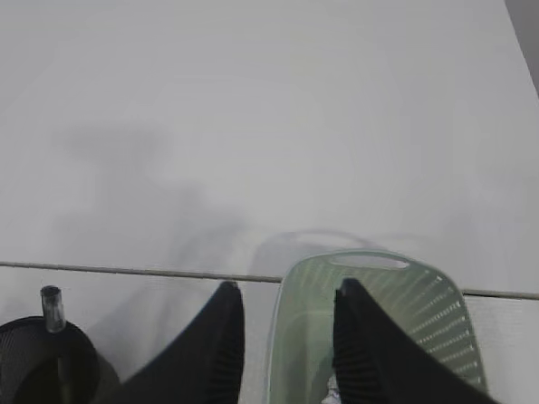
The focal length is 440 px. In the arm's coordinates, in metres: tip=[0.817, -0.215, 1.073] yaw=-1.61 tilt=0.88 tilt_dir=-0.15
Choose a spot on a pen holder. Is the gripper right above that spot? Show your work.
Pen holder: at (41, 363)
Going straight down, the gripper lands at: (237, 376)
Offset right in the picture ≈ -0.152 m
Offset up in the picture ≈ 0.008 m
Picture right, in the arm's axes = (cos(yaw), sin(yaw)) = (cos(-1.61), sin(-1.61)) = (-0.039, -0.999)
Picture up, in the arm's axes = (-sin(yaw), cos(yaw)) = (0.999, -0.039)
Move = offset right × picture right + offset up × picture up = -0.152 × (-0.039, -0.999) + 0.008 × (0.999, -0.039) = (0.014, 0.152) m
New position = tip + move = (0.817, -0.215) + (0.014, 0.152) = (0.831, -0.063) m
Length of the move = √(0.014² + 0.152²) = 0.153 m
Lined up (within 0.02 m)? 0.153 ≥ 0.02, so no
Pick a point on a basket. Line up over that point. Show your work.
Basket: at (418, 306)
Going straight down, the gripper lands at: (237, 376)
Offset right in the picture ≈ 0.149 m
Offset up in the picture ≈ 0.051 m
Picture right, in the arm's axes = (cos(yaw), sin(yaw)) = (cos(-1.61), sin(-1.61)) = (-0.039, -0.999)
Picture up, in the arm's axes = (-sin(yaw), cos(yaw)) = (0.999, -0.039)
Move = offset right × picture right + offset up × picture up = 0.149 × (-0.039, -0.999) + 0.051 × (0.999, -0.039) = (0.045, -0.151) m
New position = tip + move = (0.817, -0.215) + (0.045, -0.151) = (0.862, -0.366) m
Length of the move = √(0.045² + (-0.151)²) = 0.158 m
Lined up already (within 0.02 m)? 0.158 ≥ 0.02, so no
